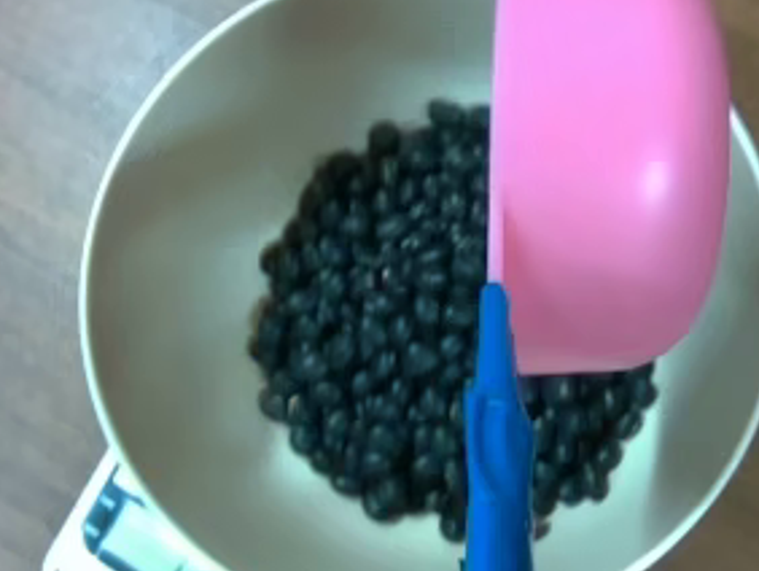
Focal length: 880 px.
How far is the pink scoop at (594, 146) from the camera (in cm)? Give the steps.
Actual size ~ 3.6 cm
Opposite edges: (493, 144), (727, 150)
Size in pixels = sqrt((727 - 493)**2 + (150 - 144)**2) = 234 px
Distance = focal length * actual size / size in pixels = 880 * 3.6 / 234 = 13.5 cm
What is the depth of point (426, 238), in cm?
25.6
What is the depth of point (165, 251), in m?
0.23
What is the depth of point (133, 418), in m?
0.21
